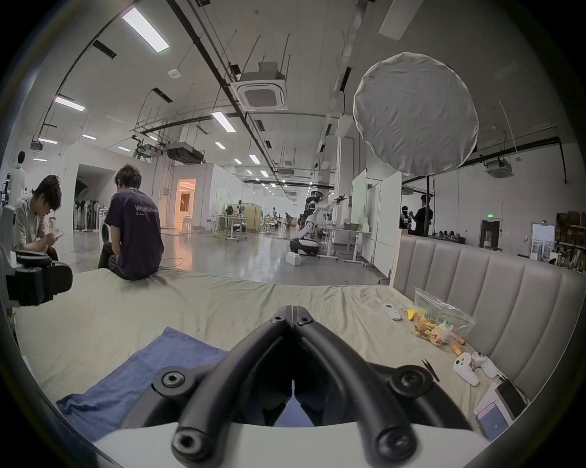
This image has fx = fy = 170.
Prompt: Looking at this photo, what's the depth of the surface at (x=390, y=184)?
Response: 105.0 in.

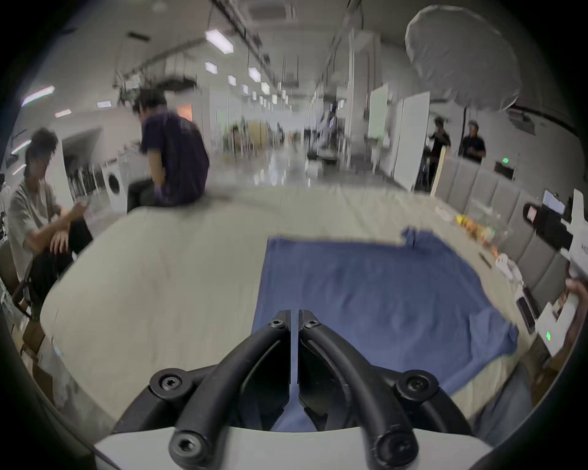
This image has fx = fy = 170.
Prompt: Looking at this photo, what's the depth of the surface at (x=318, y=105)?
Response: 209.6 in.

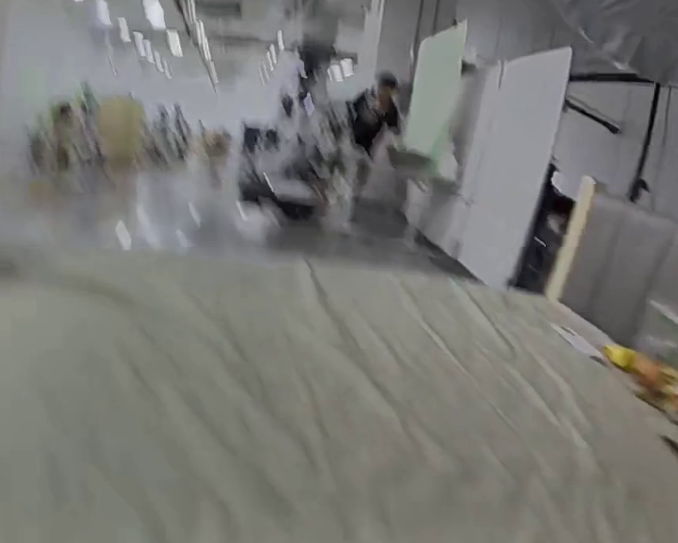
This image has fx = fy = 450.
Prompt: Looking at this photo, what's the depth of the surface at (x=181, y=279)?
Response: 29.8 in.

